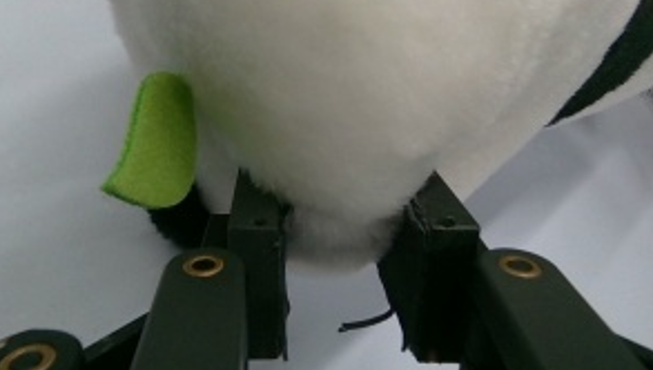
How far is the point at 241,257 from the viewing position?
75 mm

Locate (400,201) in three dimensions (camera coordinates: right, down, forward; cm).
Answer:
(1.3, 0.3, 8.9)

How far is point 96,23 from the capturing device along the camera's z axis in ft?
0.517

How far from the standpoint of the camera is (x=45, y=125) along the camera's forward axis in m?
0.135

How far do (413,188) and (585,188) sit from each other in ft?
0.586

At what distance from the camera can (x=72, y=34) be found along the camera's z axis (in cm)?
15.2

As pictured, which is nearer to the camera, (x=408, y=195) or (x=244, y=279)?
(x=244, y=279)

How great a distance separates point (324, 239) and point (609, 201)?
19.8 cm

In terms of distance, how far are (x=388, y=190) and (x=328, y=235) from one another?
1.4 cm

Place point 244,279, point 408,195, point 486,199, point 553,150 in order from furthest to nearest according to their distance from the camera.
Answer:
point 553,150, point 486,199, point 408,195, point 244,279

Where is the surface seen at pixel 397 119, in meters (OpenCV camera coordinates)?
(0.014, -0.013, 0.097)

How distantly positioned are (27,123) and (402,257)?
4.46 inches

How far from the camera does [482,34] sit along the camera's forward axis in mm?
95

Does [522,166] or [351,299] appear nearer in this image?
[351,299]

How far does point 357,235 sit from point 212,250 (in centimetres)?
3.0

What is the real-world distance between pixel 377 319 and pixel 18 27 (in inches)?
5.76

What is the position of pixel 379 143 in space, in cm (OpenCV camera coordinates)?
(0.9, -0.7, 8.7)

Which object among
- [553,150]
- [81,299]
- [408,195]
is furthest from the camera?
[553,150]

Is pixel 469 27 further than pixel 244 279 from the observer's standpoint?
Yes

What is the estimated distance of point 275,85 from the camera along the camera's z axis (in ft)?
0.308

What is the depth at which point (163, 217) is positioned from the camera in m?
0.137

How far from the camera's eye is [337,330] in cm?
14.7

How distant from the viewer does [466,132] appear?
0.090 m
